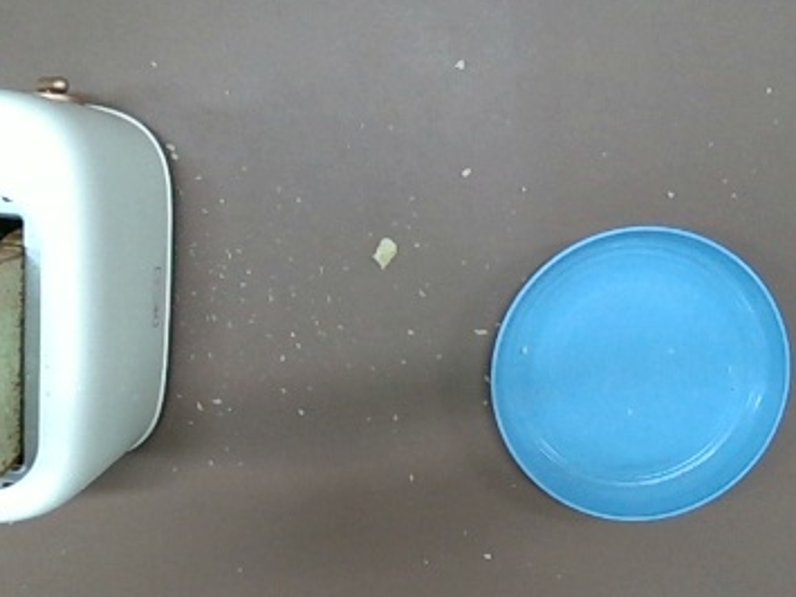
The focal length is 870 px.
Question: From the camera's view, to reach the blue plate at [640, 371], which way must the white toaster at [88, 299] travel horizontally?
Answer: right

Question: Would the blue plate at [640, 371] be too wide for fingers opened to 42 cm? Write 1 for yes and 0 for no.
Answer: 0

